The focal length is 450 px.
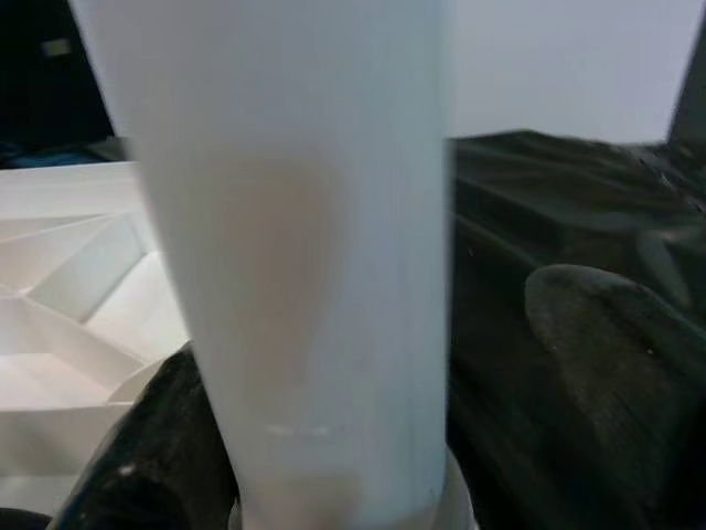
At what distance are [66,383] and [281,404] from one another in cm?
18.1

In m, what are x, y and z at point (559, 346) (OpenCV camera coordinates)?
(0.039, 0.016, 0.084)

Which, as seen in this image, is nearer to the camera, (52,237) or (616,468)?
(616,468)

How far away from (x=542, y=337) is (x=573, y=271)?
0.054ft

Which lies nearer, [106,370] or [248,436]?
[248,436]

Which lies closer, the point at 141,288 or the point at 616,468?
the point at 616,468

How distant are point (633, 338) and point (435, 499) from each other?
0.134 ft

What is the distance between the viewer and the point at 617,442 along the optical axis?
0.07m

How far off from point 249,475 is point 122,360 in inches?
6.10

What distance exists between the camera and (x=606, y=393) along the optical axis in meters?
0.07

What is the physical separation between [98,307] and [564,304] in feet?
0.76

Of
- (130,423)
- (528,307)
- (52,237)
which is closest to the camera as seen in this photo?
(130,423)

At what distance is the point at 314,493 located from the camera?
0.07m

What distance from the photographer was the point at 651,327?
70 millimetres

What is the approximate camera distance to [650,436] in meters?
0.07

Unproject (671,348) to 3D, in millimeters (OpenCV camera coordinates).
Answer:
(47, 13, 66)

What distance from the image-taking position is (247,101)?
0.06m

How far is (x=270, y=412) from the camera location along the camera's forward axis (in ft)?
0.20

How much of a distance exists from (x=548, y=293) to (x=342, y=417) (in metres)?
0.05

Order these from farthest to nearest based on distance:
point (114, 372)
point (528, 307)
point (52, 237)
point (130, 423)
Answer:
point (52, 237), point (114, 372), point (528, 307), point (130, 423)

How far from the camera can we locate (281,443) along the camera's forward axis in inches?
2.51

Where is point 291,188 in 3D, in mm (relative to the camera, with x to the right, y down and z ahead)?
(-8, -10, 61)

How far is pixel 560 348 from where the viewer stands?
84 mm
